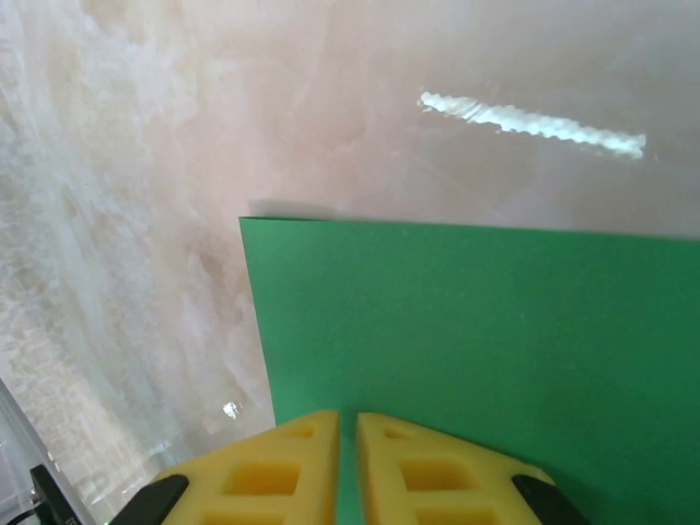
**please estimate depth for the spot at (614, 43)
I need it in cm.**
4.7

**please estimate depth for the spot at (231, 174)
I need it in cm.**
9.6

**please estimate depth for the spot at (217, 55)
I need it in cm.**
8.8

